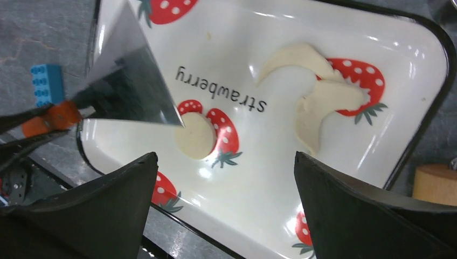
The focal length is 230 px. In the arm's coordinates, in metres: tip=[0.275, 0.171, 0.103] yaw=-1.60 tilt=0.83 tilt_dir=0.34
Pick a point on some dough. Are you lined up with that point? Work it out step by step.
Dough: at (195, 136)
Spot straight below the gripper: (260, 136)
Error right in the picture: about -0.074 m
Error up in the picture: about -0.003 m
Picture right, in the arm's axes = (cos(yaw), sin(yaw)) = (cos(-1.60), sin(-1.60)) = (-0.029, -1.000)
Picture up, in the arm's axes = (-sin(yaw), cos(yaw)) = (1.000, -0.029)
Move = error right * picture right + error up * picture up = -0.074 * (-0.029, -1.000) + (-0.003) * (1.000, -0.029) = (-0.001, 0.074) m
New position = tip + move = (0.275, 0.171) + (-0.001, 0.074) = (0.274, 0.245) m
Length of the move = sqrt((-0.001)^2 + 0.074^2) = 0.074 m
Lined up (within 0.02 m)? 0.074 >= 0.02, so no
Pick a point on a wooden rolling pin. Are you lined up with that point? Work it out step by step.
Wooden rolling pin: at (435, 178)
Spot straight below the gripper: (260, 136)
Error right in the picture: about 0.132 m
Error up in the picture: about -0.018 m
Picture right, in the arm's axes = (cos(yaw), sin(yaw)) = (cos(-1.60), sin(-1.60)) = (-0.029, -1.000)
Picture up, in the arm's axes = (-sin(yaw), cos(yaw)) = (1.000, -0.029)
Move = error right * picture right + error up * picture up = 0.132 * (-0.029, -1.000) + (-0.018) * (1.000, -0.029) = (-0.022, -0.131) m
New position = tip + move = (0.275, 0.171) + (-0.022, -0.131) = (0.253, 0.040) m
Length of the move = sqrt((-0.022)^2 + (-0.131)^2) = 0.133 m
Lined up (within 0.02 m)? 0.133 >= 0.02, so no
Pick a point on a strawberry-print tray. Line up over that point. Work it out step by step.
Strawberry-print tray: at (229, 192)
Spot straight below the gripper: (260, 136)
Error right in the picture: about -0.036 m
Error up in the picture: about -0.066 m
Picture right, in the arm's axes = (cos(yaw), sin(yaw)) = (cos(-1.60), sin(-1.60)) = (-0.029, -1.000)
Picture up, in the arm's axes = (-sin(yaw), cos(yaw)) = (1.000, -0.029)
Move = error right * picture right + error up * picture up = -0.036 * (-0.029, -1.000) + (-0.066) * (1.000, -0.029) = (-0.065, 0.038) m
New position = tip + move = (0.275, 0.171) + (-0.065, 0.038) = (0.210, 0.209) m
Length of the move = sqrt((-0.065)^2 + 0.038^2) = 0.075 m
Lined up already (within 0.02 m)? 0.075 >= 0.02, so no
